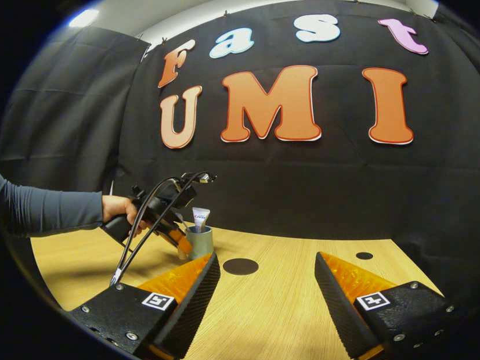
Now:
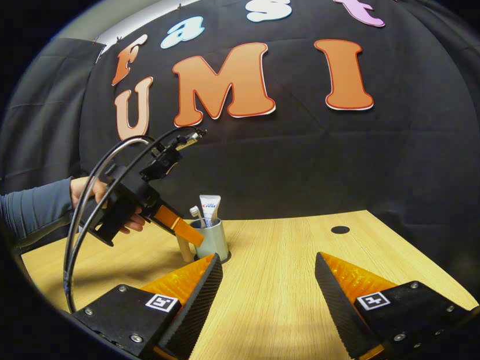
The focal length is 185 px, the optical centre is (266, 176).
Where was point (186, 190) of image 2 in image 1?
[225, 205]
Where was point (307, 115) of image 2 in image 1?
[350, 145]
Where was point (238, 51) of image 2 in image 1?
[288, 73]
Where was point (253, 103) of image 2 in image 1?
[301, 128]
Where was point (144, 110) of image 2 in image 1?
[191, 118]
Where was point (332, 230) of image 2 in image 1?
[357, 255]
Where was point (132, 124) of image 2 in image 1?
[177, 130]
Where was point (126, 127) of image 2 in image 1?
[171, 132]
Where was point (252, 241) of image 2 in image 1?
[282, 257]
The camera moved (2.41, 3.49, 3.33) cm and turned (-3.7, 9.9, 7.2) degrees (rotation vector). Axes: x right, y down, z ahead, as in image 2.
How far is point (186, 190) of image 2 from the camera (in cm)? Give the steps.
Match in image 1: (225, 205)
Lens distortion: too large to triangulate
Depth by eye ≈ 63.8 cm
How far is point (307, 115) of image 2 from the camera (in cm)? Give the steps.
Match in image 1: (350, 145)
Lens distortion: too large to triangulate
Depth by eye ≈ 49.7 cm
